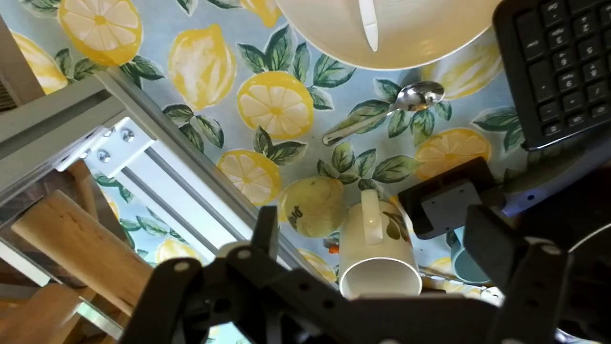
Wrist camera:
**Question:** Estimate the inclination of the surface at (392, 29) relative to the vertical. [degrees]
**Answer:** 66°

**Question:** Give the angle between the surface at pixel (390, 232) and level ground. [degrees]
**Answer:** 89°

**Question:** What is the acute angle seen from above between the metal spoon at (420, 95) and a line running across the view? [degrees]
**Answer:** 35°

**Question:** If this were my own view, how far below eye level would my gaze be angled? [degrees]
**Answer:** 59°

